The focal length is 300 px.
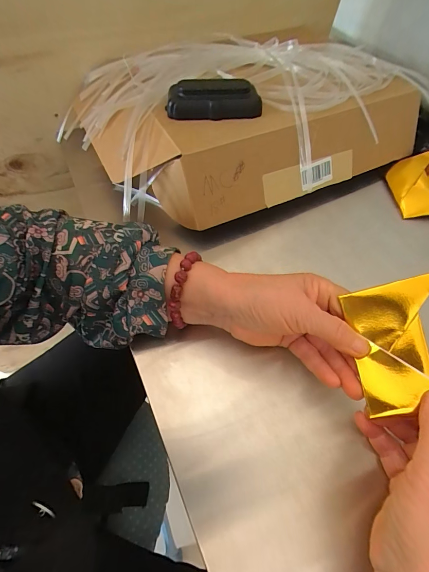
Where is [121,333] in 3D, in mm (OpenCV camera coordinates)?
(-84, 43, 275)

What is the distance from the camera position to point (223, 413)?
10.51 inches

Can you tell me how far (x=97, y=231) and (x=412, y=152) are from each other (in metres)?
0.457

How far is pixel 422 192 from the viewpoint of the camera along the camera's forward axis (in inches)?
16.32

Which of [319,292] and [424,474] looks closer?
[424,474]

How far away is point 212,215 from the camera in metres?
0.358

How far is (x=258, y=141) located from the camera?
1.121 feet

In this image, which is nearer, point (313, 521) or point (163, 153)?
point (313, 521)

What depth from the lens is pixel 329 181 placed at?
0.405 m

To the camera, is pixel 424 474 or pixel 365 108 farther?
pixel 365 108

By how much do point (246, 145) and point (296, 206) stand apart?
0.115 meters

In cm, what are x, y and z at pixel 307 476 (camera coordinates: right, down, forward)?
(7.4, 15.1, 24.1)

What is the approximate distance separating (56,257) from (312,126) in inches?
12.56

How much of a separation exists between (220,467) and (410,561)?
0.131 metres

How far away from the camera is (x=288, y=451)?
251mm

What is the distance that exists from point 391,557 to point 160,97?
0.465 meters

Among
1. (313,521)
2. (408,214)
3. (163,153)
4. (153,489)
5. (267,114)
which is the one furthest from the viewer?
(153,489)

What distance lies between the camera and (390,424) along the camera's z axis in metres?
0.238

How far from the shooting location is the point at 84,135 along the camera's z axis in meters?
0.384

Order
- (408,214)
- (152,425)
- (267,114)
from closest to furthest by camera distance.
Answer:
(267,114) < (408,214) < (152,425)

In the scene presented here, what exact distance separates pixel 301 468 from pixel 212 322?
0.138 meters

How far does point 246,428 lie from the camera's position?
10.29 inches

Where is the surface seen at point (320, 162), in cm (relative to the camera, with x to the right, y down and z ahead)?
(13.5, -15.8, 38.7)
